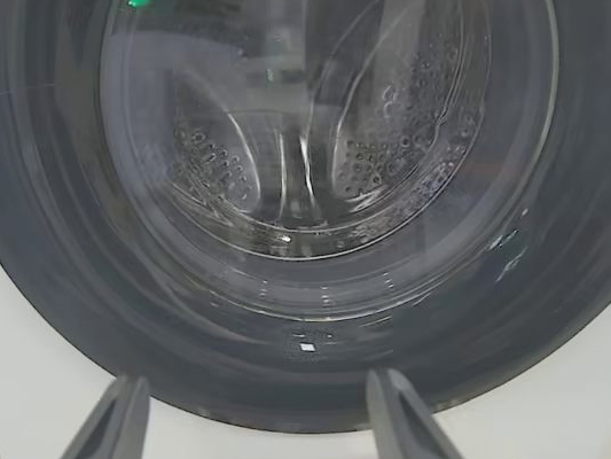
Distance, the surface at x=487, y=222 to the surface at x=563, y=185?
Roughly 57 millimetres.
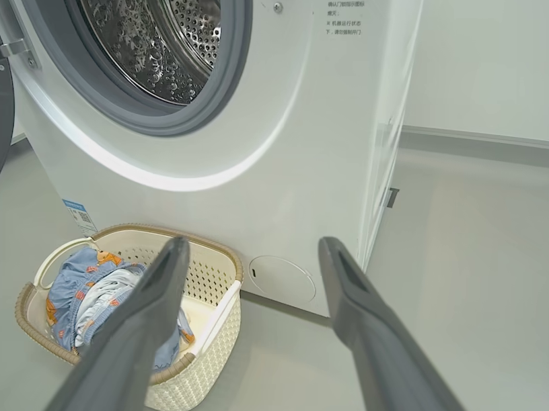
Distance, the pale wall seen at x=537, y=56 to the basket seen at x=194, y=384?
Roughly 916 millimetres.
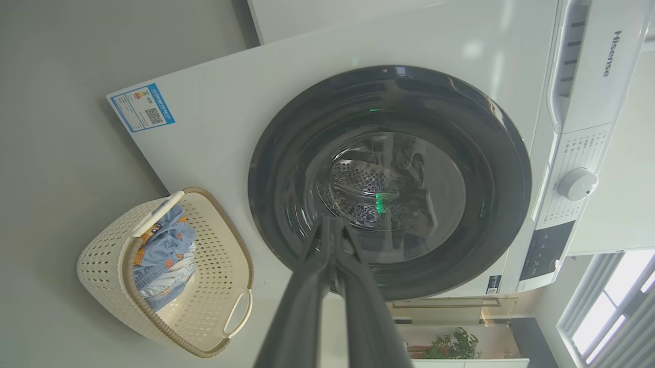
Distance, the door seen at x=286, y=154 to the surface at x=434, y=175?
Roughly 268 millimetres.
